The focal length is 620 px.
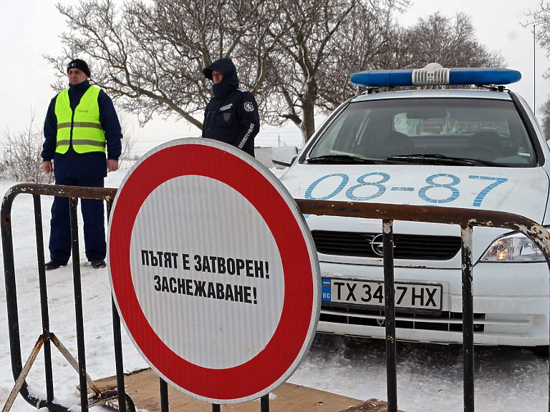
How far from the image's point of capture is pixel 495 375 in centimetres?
331

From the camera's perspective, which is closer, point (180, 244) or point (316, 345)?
point (180, 244)

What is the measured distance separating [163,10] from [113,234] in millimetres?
19502

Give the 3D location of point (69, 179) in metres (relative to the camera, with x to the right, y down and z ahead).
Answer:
(-2.04, -0.26, 6.12)

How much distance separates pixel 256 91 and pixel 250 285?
20106 millimetres

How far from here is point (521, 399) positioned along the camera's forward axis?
3.00m

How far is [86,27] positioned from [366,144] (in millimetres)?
20188

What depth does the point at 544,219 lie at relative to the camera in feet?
10.3

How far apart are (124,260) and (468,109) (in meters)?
3.10

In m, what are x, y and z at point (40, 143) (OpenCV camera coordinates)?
(-6.42, -1.72, 16.88)

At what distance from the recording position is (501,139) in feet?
13.7

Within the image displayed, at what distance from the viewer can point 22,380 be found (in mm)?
2804

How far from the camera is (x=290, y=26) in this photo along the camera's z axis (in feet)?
70.2

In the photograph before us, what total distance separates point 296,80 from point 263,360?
2533 cm

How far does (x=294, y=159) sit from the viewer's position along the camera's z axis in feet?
15.3

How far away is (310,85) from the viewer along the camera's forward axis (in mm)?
25743

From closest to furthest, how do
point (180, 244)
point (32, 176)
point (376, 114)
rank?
point (180, 244), point (376, 114), point (32, 176)

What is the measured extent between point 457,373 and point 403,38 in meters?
33.1

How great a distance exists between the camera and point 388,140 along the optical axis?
4.38 metres

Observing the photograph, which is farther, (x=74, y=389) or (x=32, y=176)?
(x=32, y=176)

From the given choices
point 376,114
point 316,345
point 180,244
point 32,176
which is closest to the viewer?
point 180,244

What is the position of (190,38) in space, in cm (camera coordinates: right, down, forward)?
(-278, -548, 2029)

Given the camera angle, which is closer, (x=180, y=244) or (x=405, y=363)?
(x=180, y=244)
